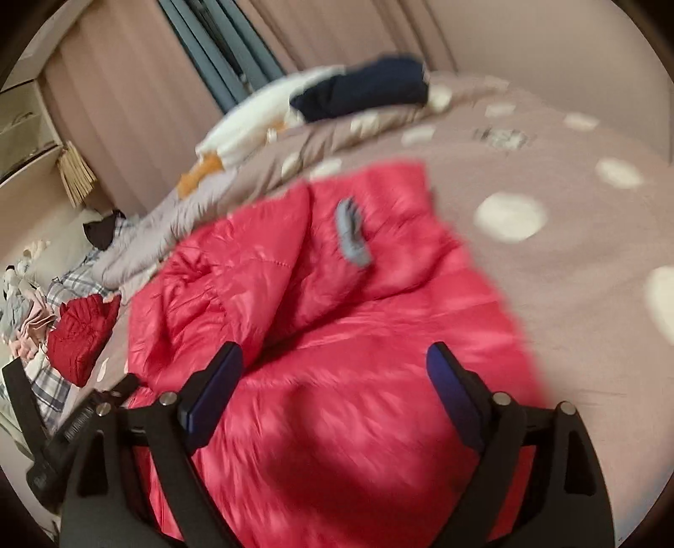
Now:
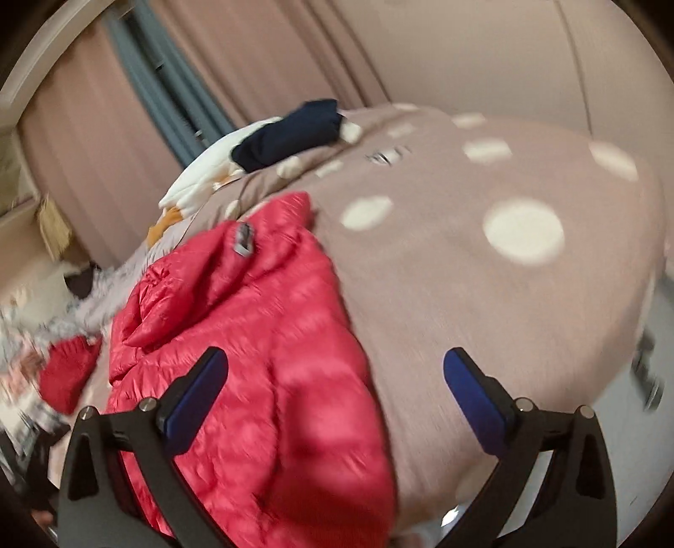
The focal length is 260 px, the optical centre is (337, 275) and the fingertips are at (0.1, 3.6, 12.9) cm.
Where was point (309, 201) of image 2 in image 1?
[423, 179]
